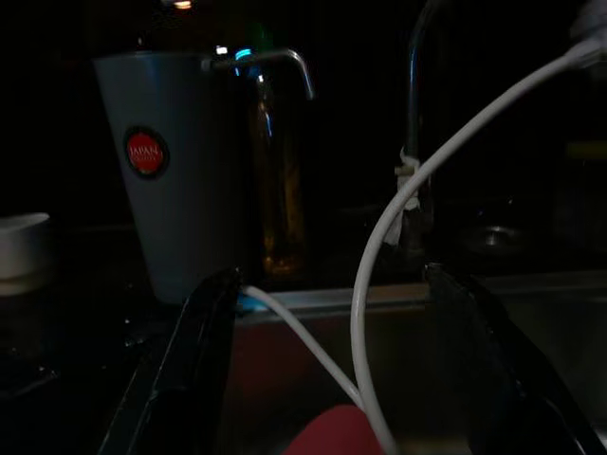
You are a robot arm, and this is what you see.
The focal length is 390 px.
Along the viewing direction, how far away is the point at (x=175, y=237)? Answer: 384 millimetres or so.
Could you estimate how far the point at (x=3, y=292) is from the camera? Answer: Roughly 451 millimetres from the viewpoint.
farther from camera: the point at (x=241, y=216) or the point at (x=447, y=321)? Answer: The point at (x=241, y=216) is the farther one.
